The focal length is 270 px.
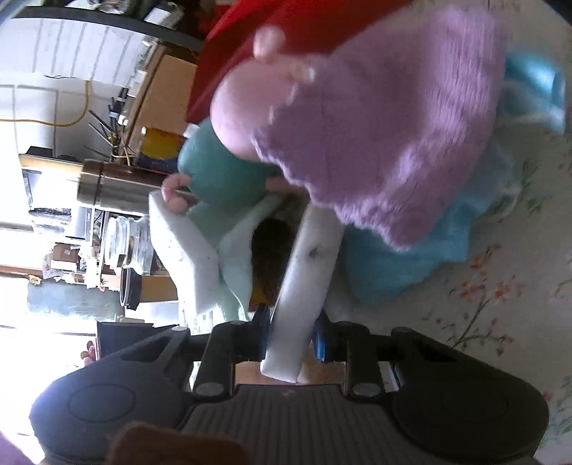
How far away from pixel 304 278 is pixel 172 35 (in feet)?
2.240

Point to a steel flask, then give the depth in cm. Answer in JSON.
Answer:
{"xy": [118, 186], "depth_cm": 27.4}

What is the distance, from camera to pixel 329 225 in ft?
0.378

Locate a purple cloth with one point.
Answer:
[386,136]

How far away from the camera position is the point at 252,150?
145 mm

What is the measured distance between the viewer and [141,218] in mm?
304

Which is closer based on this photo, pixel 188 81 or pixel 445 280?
pixel 445 280

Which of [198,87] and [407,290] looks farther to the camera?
[198,87]

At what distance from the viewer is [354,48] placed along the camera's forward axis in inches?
3.46

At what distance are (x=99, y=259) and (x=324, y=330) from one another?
2074 mm

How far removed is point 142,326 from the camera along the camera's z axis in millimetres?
1101

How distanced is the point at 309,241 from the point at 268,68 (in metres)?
0.097

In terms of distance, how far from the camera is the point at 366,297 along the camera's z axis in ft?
0.504

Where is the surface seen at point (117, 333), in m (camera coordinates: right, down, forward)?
(-0.741, 0.366, 0.946)

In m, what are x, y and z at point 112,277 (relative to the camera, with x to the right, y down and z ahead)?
(-1.542, 0.252, 1.964)

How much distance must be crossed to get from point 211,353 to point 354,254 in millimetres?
101

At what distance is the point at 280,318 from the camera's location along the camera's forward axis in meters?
0.111

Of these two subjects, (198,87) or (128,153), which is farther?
(128,153)

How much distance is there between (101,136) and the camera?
0.941 metres
